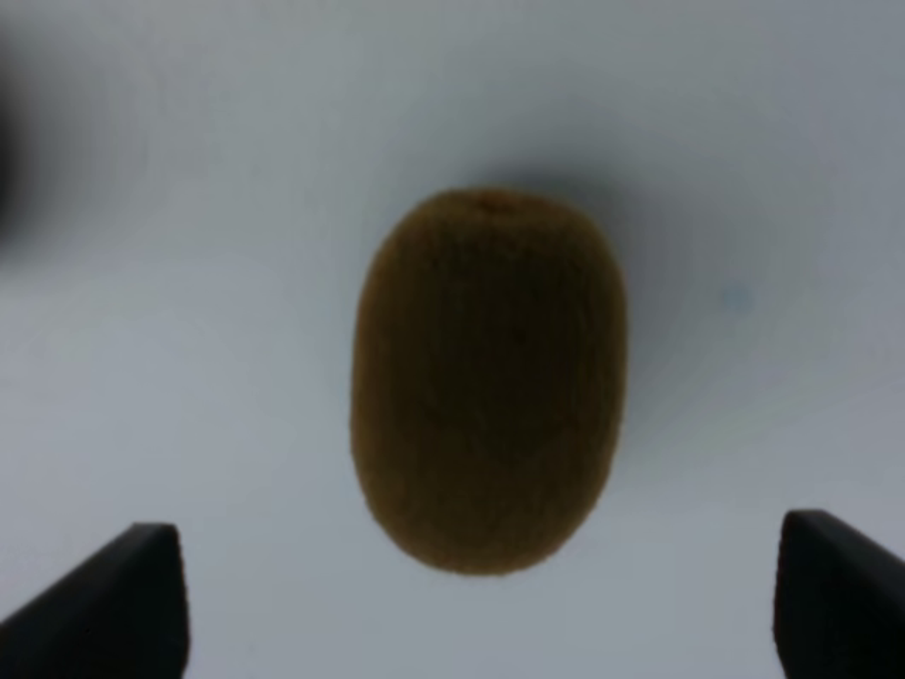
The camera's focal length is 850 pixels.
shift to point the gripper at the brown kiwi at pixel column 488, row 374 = right by 2 mm / up by 12 mm
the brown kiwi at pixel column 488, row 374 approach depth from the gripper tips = 38 mm
